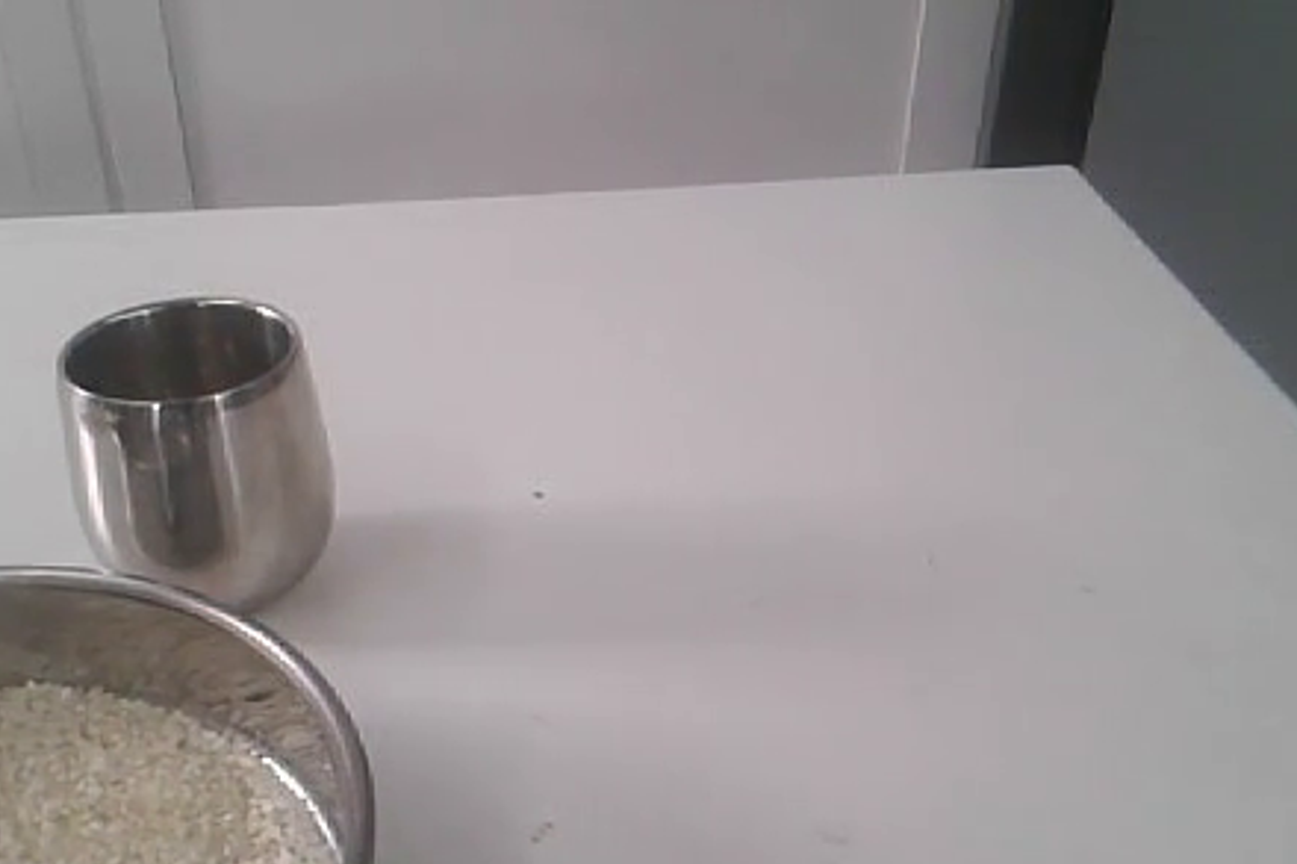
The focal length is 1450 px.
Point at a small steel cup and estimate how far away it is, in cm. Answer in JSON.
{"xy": [222, 449], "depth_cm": 39.5}
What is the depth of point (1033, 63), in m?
1.041
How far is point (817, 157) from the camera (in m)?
1.114
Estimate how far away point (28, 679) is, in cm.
35.8
